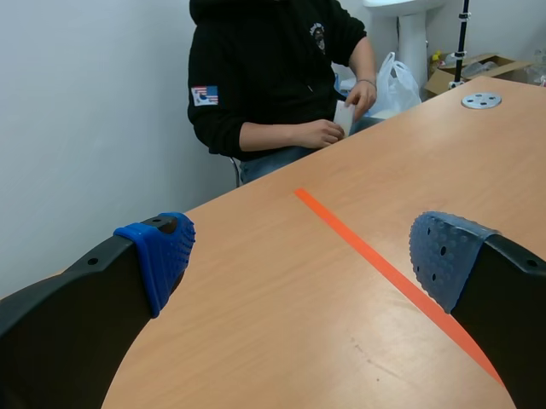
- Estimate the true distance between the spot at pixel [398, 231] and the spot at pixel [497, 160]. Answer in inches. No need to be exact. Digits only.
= 9
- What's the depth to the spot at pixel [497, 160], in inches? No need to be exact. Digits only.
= 22
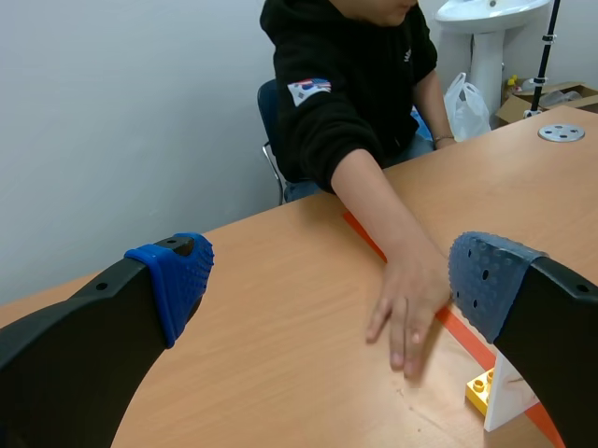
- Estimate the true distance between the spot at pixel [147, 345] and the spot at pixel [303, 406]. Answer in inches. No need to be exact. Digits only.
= 12
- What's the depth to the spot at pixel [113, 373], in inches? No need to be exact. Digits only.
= 3
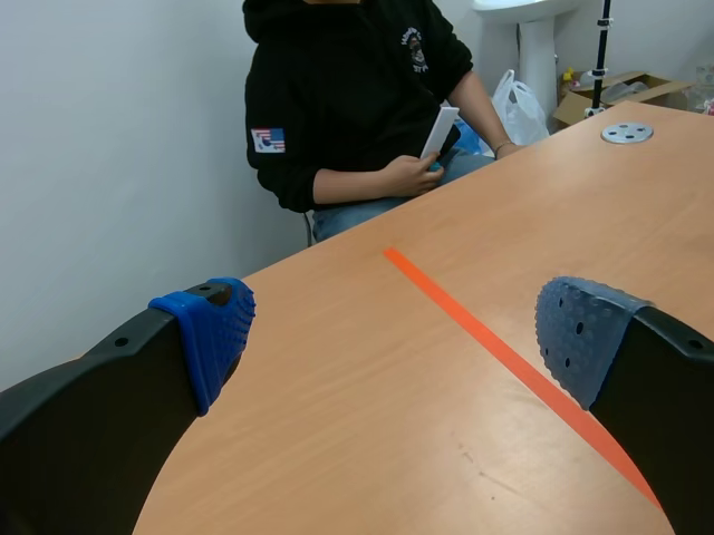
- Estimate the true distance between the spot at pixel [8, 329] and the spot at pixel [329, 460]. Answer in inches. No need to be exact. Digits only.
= 27
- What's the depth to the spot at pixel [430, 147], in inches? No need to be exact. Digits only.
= 37
